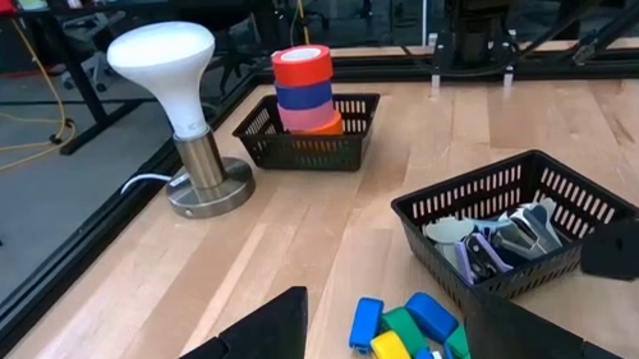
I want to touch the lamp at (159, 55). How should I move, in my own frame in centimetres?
left: 17.2 cm / up: 7.8 cm / forward: 28.8 cm
